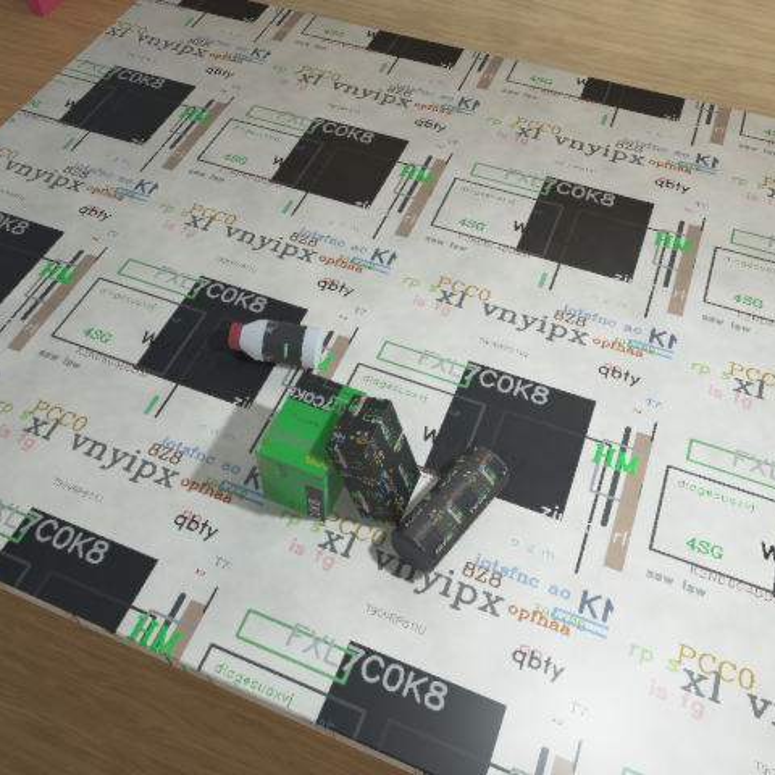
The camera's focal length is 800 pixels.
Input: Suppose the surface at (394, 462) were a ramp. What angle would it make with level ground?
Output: 71 degrees
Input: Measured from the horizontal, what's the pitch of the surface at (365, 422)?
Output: 19 degrees
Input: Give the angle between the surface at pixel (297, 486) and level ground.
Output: 90 degrees
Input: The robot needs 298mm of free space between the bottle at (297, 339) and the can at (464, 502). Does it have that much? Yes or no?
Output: no
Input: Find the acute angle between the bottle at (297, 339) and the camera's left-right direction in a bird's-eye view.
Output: 9 degrees
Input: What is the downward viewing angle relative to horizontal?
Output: 54 degrees
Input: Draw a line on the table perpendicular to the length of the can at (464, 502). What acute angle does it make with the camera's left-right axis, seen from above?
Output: 36 degrees
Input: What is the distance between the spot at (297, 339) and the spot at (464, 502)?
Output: 268mm
